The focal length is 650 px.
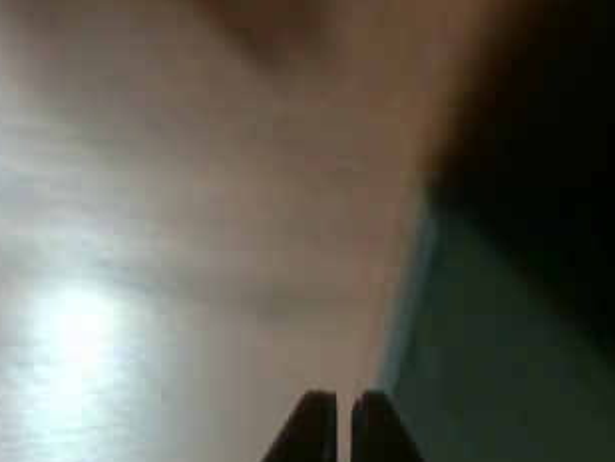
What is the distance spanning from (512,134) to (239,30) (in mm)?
69

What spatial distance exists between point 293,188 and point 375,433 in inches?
2.61

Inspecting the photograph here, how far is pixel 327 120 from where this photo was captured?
0.129m

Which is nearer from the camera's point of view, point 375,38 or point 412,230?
point 375,38

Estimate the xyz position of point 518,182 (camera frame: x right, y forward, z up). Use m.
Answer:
(0.051, 0.154, 0.012)

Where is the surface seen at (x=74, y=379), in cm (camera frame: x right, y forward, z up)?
(-4.9, 14.1, -3.1)

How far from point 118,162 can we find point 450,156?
0.071m

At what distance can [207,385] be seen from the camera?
15.5 centimetres

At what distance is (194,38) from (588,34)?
0.087 meters

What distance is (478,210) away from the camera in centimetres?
15.4

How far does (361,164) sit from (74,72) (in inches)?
2.32

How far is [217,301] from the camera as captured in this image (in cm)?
14.3

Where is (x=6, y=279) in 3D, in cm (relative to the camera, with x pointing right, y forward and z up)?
(-5.6, 12.5, -0.9)

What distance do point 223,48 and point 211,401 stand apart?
0.279 feet

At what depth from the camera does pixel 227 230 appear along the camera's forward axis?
0.441ft

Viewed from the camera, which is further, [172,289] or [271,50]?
[172,289]

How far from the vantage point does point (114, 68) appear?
0.362ft

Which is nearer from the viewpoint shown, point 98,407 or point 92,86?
point 92,86

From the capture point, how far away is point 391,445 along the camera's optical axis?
0.075 metres

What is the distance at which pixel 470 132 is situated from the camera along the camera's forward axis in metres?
0.142

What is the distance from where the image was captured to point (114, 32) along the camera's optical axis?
0.353 feet
